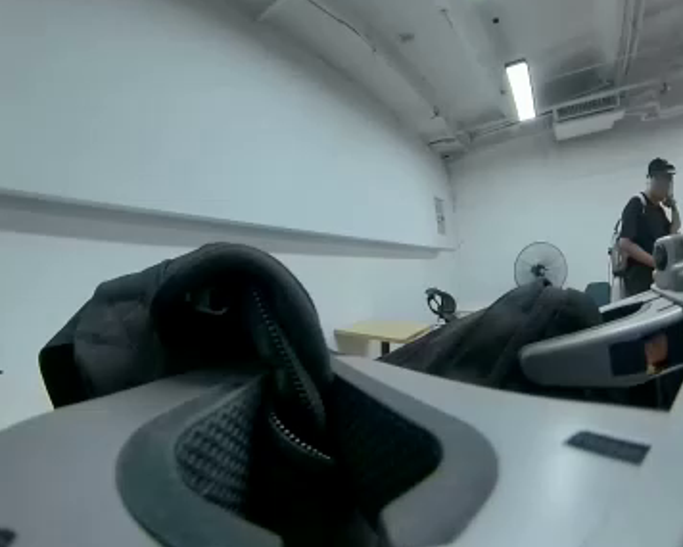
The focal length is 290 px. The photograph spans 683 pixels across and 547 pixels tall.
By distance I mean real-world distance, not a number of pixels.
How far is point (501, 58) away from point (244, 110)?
9.723ft

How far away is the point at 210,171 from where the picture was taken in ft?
4.373

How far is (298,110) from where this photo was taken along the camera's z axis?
6.180ft

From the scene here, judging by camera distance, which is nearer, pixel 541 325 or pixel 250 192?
pixel 541 325

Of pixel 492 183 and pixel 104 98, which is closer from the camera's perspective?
pixel 104 98

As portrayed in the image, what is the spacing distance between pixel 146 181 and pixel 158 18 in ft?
3.225

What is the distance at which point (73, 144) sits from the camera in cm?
79.1

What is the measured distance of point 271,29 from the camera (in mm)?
1660

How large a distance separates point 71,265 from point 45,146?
516mm

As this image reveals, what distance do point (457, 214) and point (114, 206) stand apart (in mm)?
4823

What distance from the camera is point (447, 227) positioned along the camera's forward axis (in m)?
4.483

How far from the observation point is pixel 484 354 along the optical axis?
20.0 cm

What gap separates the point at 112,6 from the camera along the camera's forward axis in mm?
776

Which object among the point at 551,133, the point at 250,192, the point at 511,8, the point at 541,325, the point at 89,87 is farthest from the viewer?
the point at 551,133

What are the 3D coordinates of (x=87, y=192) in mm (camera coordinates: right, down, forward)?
(-1019, -289, 864)

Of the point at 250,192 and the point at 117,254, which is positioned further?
the point at 250,192

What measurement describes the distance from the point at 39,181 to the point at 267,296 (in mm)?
1306

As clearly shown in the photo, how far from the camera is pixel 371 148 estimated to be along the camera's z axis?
2709 millimetres

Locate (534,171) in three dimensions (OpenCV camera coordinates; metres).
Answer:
(3.081, -1.459, 4.053)

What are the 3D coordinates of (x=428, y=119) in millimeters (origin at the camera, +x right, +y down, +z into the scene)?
(1205, -1958, 3437)

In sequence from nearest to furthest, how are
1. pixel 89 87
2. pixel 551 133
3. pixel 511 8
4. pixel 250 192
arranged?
pixel 89 87
pixel 250 192
pixel 511 8
pixel 551 133

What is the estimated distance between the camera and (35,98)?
0.622 meters

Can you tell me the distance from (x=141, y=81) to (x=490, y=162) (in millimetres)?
4915
